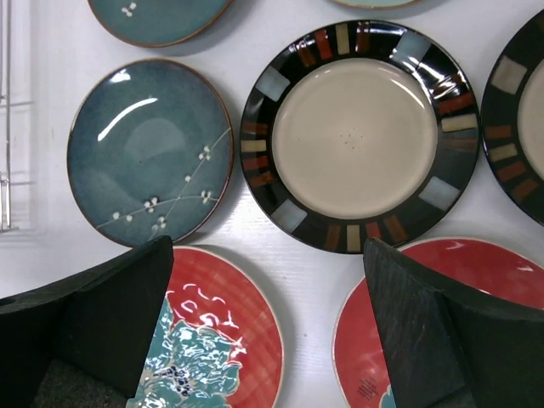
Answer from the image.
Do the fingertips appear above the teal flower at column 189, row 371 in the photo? Yes.
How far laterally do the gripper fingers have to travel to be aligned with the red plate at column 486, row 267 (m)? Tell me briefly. Roughly 0.189 meters right.
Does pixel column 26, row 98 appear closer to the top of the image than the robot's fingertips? Yes.
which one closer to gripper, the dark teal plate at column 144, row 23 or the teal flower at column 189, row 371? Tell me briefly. The teal flower is the closer one.
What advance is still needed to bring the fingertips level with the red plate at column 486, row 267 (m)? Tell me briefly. 0.064 meters.
